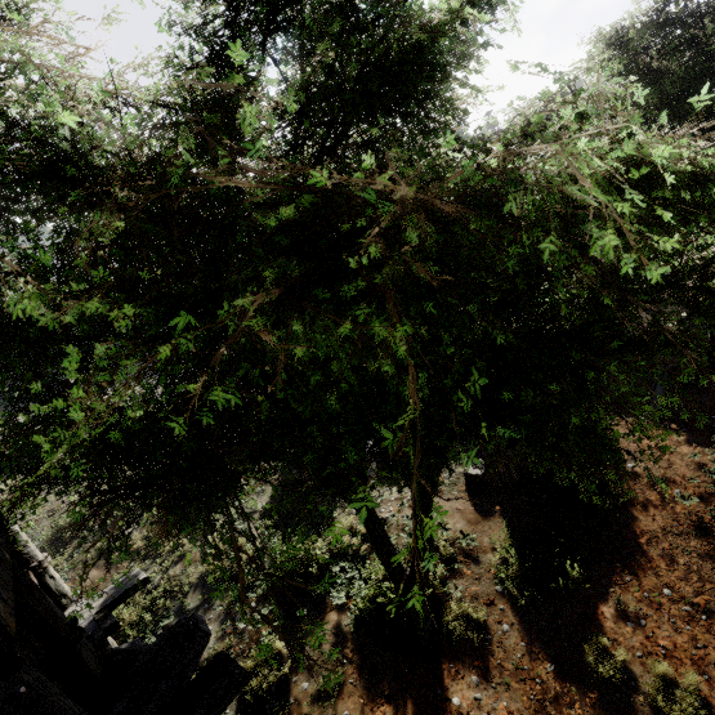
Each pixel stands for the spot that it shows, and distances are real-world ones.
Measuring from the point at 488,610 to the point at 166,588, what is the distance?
21.6 ft

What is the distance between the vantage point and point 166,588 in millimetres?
8776

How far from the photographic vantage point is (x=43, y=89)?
106 inches

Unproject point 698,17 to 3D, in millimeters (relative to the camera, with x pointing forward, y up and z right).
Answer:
(7113, 5974, 6023)

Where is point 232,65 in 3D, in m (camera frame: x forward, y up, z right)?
(3.52, 2.43, -1.03)

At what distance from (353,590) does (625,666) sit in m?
4.23

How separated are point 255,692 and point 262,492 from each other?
4982mm

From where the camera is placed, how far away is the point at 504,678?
5853 mm

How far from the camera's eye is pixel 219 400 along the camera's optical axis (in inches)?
59.1

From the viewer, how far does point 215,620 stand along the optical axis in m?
7.89

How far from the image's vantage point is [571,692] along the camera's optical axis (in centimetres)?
551

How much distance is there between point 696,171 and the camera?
11.4ft

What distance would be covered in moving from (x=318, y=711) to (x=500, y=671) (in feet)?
9.15

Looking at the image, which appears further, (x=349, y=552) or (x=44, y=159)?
(x=349, y=552)

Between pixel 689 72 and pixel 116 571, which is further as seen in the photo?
pixel 116 571

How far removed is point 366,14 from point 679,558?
864 cm

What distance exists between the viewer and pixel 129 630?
8104 mm

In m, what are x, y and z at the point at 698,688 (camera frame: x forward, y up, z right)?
(5.19, -4.38, 4.53)

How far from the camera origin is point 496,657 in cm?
607

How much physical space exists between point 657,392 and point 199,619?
10748 mm

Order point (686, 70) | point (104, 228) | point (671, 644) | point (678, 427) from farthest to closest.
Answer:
point (678, 427) → point (686, 70) → point (671, 644) → point (104, 228)

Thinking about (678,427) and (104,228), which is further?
(678,427)

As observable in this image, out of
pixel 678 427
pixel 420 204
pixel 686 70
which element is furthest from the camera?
pixel 678 427
